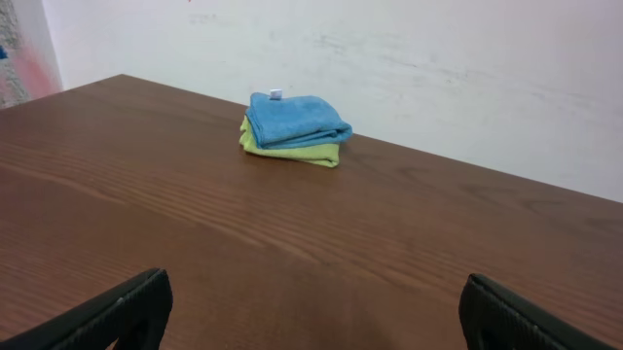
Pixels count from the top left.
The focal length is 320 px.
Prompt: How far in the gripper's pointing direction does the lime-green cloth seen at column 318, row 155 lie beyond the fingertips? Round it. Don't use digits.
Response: Thirty-seven centimetres.

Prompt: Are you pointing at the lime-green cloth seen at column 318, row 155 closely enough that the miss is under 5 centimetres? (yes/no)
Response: No.

